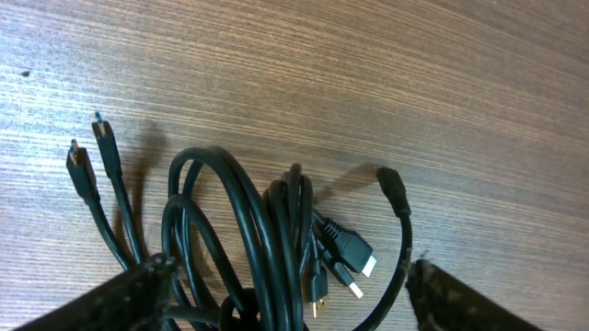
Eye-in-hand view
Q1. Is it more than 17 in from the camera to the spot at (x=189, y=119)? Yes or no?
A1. no

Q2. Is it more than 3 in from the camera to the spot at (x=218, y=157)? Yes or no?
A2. yes

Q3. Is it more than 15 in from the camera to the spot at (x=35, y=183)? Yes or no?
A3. no

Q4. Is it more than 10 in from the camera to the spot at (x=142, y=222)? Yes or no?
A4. no

